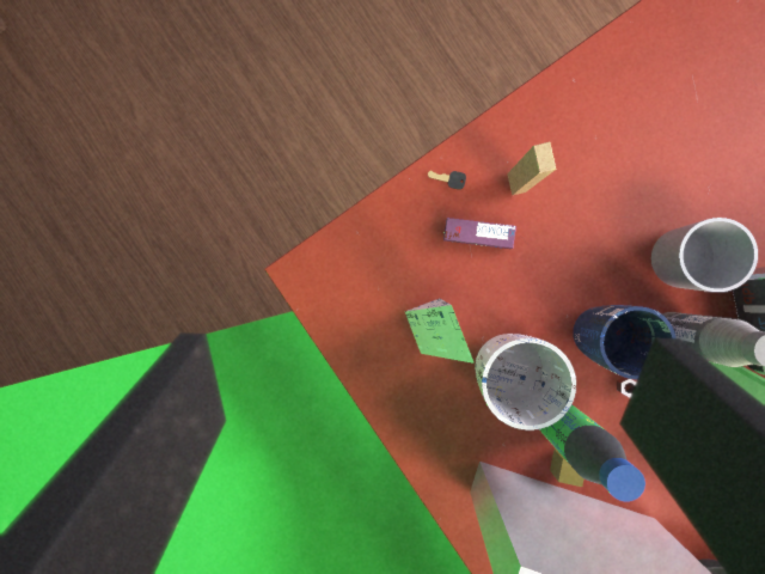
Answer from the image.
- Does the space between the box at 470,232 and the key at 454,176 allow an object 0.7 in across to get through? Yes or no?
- Yes
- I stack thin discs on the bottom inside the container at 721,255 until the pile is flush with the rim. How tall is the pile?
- 1.9 in
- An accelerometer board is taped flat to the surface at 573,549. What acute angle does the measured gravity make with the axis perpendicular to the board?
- 90°
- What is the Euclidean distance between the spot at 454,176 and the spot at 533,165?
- 4.3 in
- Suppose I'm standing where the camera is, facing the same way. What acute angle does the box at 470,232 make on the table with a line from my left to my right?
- 8°
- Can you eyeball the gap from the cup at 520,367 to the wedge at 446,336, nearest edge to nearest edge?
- 1.0 in
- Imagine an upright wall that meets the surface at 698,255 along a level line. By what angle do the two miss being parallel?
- 90°
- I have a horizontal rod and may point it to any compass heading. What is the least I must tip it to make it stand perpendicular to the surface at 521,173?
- 0°
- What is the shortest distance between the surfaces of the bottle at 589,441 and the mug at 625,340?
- 2.1 in
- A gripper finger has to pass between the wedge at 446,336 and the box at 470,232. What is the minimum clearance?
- 2.8 in
